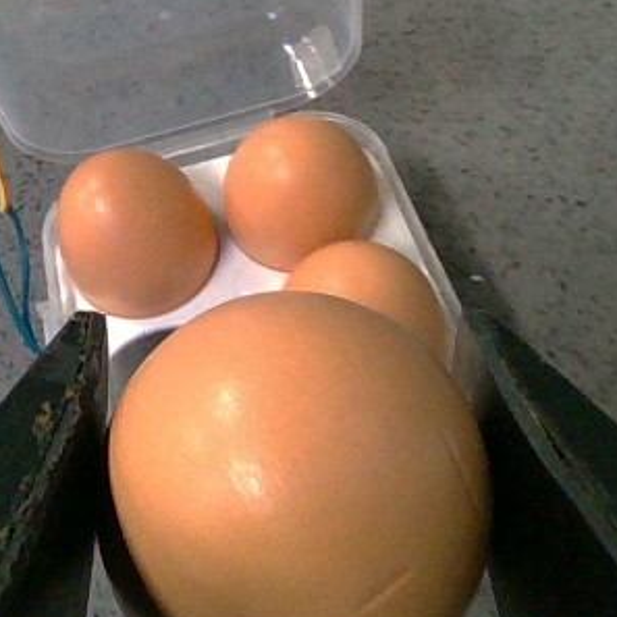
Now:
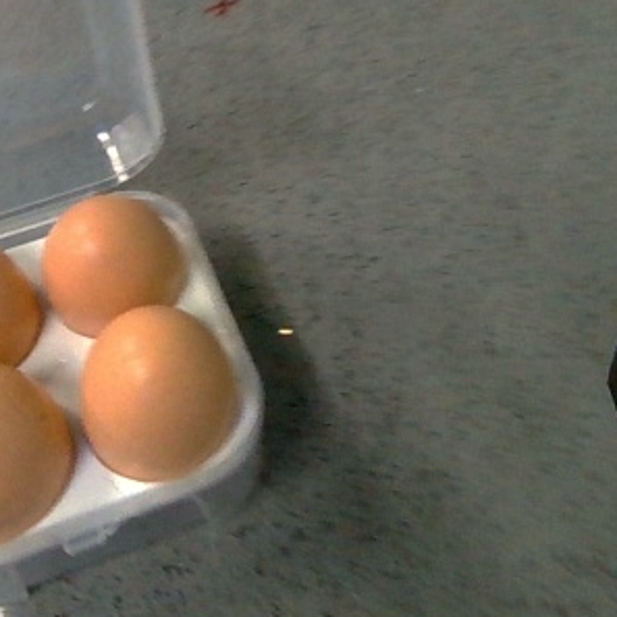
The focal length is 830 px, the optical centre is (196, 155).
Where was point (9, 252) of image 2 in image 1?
[185, 171]
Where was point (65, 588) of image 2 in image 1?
hidden
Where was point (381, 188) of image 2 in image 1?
[587, 122]
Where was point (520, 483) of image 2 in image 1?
out of view
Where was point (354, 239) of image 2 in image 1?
[557, 179]
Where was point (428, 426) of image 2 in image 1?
out of view
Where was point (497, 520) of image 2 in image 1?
out of view
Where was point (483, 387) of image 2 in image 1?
out of view
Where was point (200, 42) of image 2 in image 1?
out of view
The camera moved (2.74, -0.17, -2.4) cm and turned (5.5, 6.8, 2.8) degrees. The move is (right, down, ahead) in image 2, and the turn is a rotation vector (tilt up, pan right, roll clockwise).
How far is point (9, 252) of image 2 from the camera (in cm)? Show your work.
Match in image 1: (185, 171)
Lens distortion: small
With the camera's turn undone = (185, 171) rotated by (-5.5, -6.8, -2.8) degrees = (88, 255)
Disparity in x = 88 - 9 = 79 px
Pixels from centre = 88 - 196 = -108 px
Depth = (focal length * move right - pixels from centre * move ahead) / disparity = (830 * 2.74 - (-108) * (-2.4)) / 79 = (2274.2 - 259.2) / 79 = 2015 / 79 = 25.5 cm
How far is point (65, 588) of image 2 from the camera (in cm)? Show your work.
Match in image 1: hidden, so can't triangulate
Depth: about 22.1 cm
